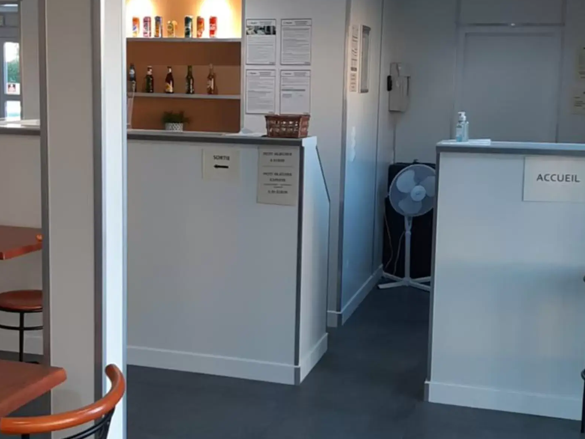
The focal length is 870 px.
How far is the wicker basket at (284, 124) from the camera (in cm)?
455.9
